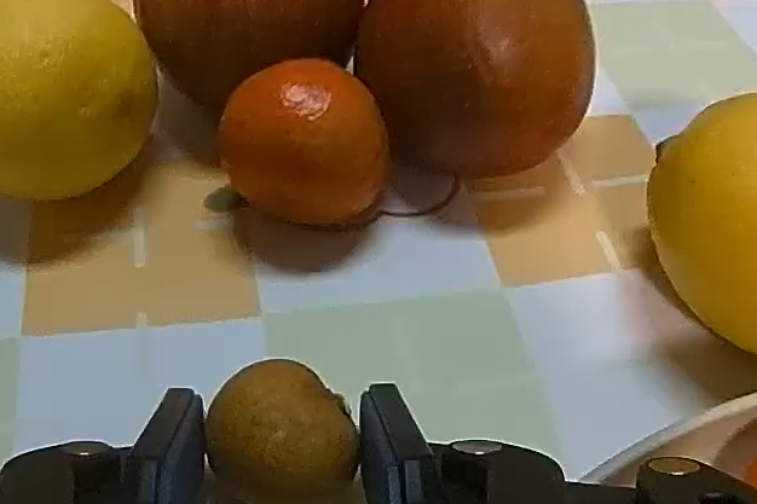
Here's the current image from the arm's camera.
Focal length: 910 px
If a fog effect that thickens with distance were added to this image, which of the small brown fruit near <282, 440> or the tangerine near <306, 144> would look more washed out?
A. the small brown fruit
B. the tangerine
B.
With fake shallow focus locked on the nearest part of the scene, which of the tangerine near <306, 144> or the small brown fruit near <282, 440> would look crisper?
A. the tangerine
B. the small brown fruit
B.
